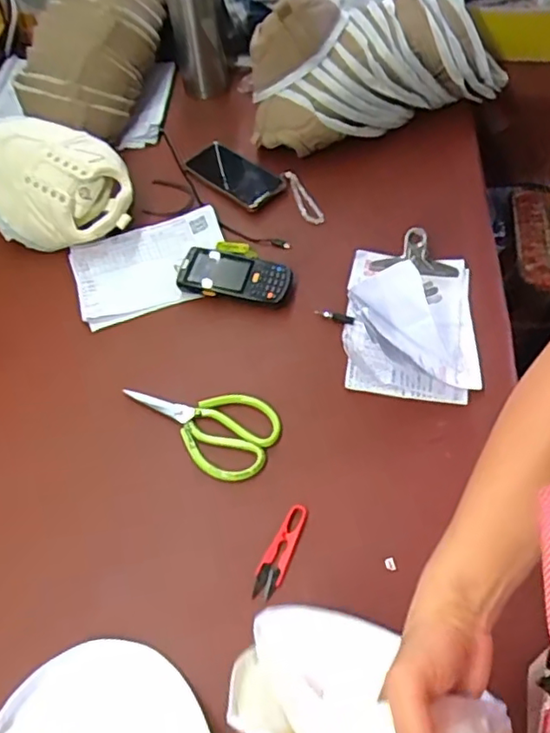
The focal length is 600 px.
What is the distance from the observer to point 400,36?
2.625ft

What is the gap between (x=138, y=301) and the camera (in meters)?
0.802

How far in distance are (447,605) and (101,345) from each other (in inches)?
22.24

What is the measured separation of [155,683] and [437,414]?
401 millimetres

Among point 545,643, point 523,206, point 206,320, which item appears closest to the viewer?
point 545,643

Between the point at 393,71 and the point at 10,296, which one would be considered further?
the point at 10,296

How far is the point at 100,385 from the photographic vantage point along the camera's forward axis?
0.814 meters

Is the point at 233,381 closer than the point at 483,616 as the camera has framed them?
No

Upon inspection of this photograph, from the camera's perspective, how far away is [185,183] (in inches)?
36.10

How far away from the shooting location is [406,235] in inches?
31.44

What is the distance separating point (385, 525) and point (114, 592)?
29.6 cm

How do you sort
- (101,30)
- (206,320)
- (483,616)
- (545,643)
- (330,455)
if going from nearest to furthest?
(483,616), (545,643), (330,455), (206,320), (101,30)

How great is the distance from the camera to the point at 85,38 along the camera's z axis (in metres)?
0.912

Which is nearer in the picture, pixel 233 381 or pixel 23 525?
pixel 23 525

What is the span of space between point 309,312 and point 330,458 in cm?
24.1

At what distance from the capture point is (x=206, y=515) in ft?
2.162

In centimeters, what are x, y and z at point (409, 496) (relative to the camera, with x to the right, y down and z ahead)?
(14.7, 14.1, 65.0)

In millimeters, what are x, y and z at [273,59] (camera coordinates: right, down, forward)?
(-1, -426, 831)

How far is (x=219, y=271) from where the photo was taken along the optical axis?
802 millimetres

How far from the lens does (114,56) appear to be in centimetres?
94.5

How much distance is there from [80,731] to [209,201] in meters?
0.662

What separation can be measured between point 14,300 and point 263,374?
439 mm

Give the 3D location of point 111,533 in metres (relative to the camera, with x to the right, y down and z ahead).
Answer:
(-0.179, 0.184, 0.677)
